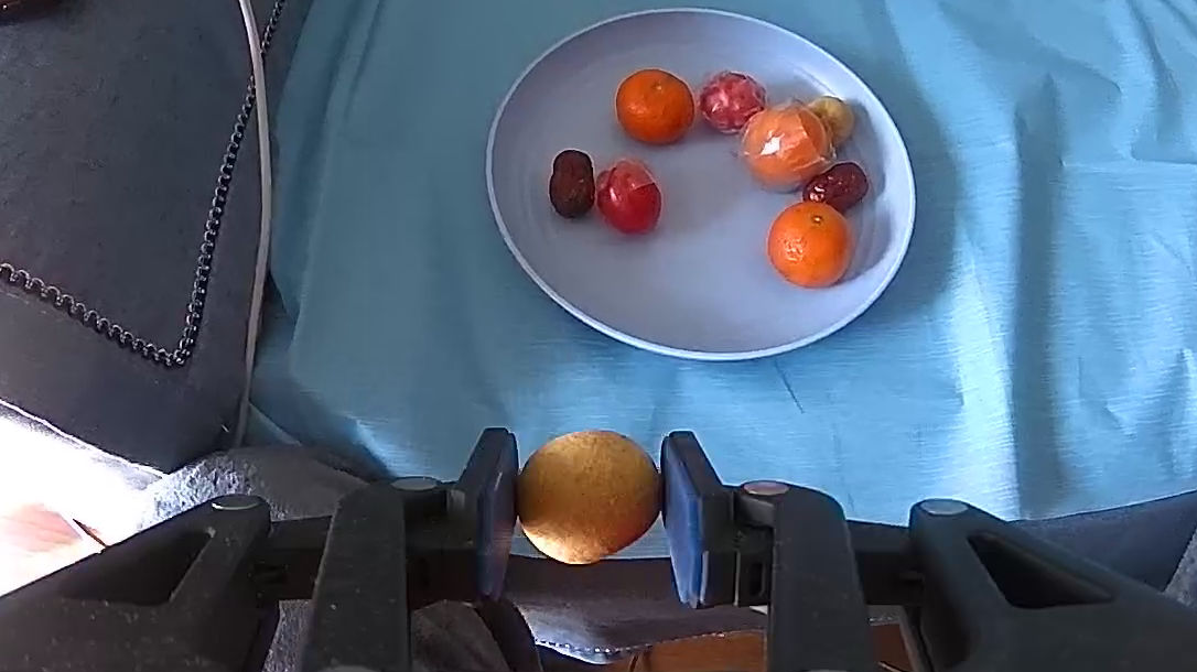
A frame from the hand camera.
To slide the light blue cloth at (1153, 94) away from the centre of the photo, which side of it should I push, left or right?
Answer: left
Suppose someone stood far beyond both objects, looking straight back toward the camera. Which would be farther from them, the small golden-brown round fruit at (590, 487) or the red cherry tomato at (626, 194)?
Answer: the small golden-brown round fruit
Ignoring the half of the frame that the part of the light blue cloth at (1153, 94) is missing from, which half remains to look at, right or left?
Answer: right
